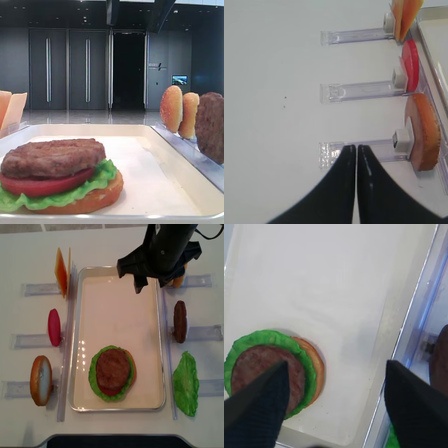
Prompt: For the next grasp on the racked bun @ (424, 131), shift left or shift right?
(A) right (B) left
Response: A

Prompt: what's the forward distance to the racked bun @ (424, 131) from the fingertips along the gripper's axis
(A) 12.0 centimeters (B) 56.7 centimeters (C) 26.1 centimeters (D) 123.5 centimeters
Response: A

